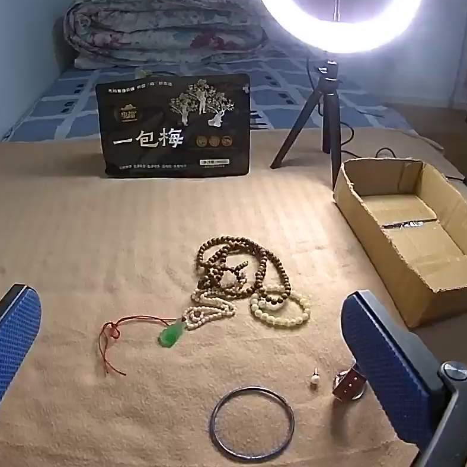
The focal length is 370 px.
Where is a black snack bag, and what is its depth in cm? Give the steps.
Location: (176, 127)
Opposite edges: (99, 128), (250, 125)
Span in pixels = sqrt((250 - 99)^2 + (128 - 125)^2) = 151 px
True span: about 23.7 cm
Depth = focal length * true span / span in pixels = 370 * 23.7 / 151 = 58.1 cm
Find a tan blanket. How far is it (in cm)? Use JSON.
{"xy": [95, 240], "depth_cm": 46.0}
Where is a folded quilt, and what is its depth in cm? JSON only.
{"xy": [162, 19], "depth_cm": 114.7}
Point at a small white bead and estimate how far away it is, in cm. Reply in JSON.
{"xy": [313, 380], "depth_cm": 28.7}
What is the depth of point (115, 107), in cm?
54.7
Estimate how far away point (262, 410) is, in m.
0.268
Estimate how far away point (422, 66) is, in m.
1.762
